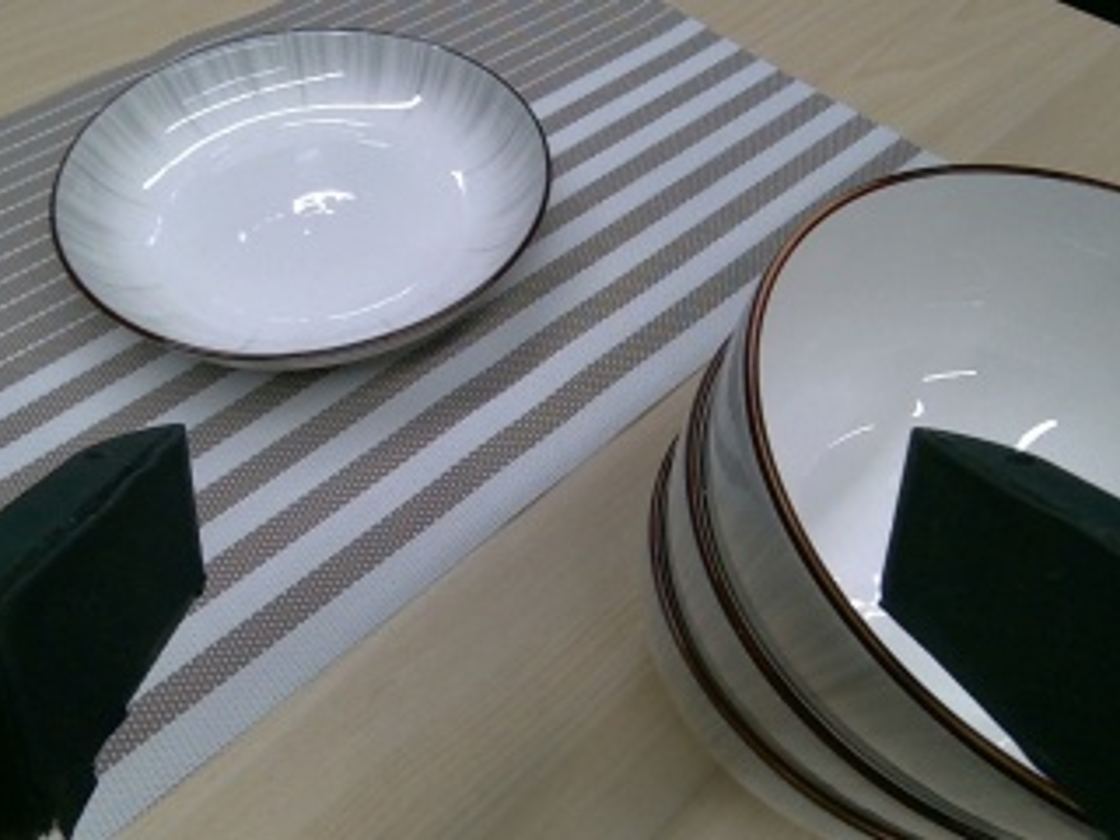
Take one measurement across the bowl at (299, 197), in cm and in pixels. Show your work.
Actual span ≈ 17.6 cm
Edges: (54, 201), (544, 201)
Span in the image = 544 − 54 = 490 px
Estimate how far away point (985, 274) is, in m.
0.152
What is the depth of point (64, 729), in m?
0.066
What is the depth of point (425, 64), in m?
0.325
